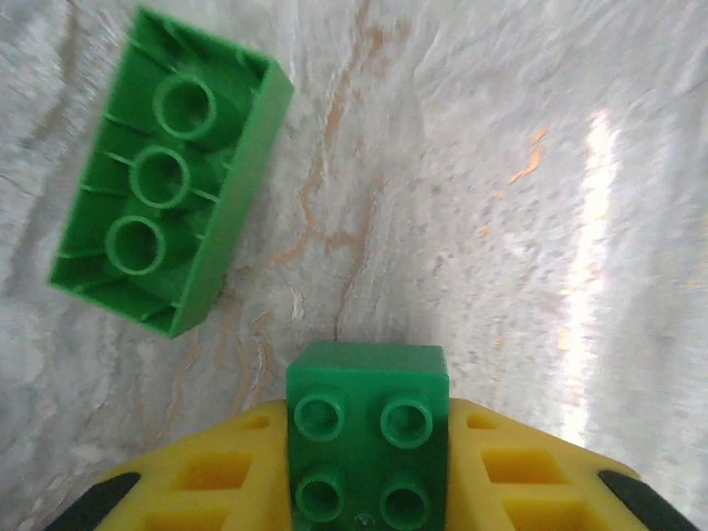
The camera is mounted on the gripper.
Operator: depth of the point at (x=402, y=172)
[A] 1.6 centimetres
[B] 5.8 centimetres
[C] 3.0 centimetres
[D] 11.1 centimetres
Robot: D
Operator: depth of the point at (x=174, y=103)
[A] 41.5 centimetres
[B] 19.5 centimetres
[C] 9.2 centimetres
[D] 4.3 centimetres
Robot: C
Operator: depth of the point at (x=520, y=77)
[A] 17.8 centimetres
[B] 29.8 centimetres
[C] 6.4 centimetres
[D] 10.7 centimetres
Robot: D
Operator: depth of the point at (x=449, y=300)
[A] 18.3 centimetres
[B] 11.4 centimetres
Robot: B
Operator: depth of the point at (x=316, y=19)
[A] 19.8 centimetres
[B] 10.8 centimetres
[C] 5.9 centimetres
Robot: B
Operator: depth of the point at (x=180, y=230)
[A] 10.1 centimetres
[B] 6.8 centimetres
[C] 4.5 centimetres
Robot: A
